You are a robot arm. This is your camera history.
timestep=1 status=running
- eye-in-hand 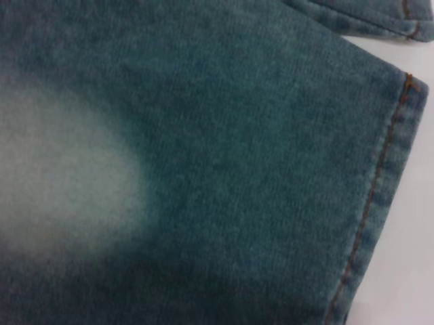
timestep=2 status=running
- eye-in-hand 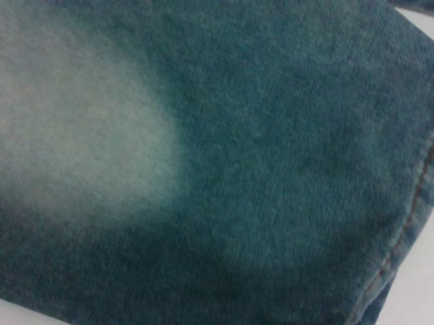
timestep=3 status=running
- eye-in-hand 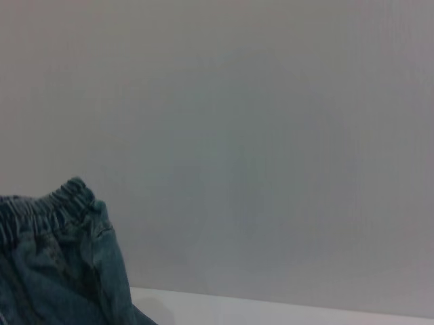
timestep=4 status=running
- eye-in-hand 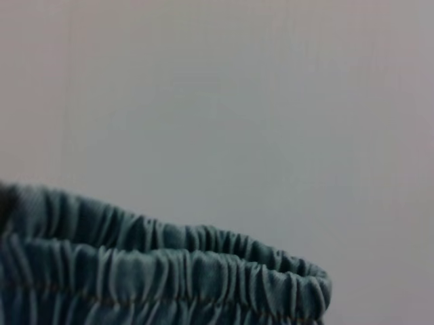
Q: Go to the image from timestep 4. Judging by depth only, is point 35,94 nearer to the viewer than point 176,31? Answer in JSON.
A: {"value": false}
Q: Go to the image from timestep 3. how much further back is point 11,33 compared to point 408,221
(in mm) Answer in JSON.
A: {"value_mm": 130}
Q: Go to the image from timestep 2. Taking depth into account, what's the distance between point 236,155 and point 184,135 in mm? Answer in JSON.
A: {"value_mm": 28}
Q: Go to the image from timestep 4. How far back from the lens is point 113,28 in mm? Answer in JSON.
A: {"value_mm": 533}
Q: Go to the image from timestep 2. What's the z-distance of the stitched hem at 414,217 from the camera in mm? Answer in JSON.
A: {"value_mm": 206}
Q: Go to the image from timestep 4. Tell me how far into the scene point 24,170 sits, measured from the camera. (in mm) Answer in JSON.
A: {"value_mm": 630}
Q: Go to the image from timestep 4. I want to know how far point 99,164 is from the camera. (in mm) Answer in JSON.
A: {"value_mm": 537}
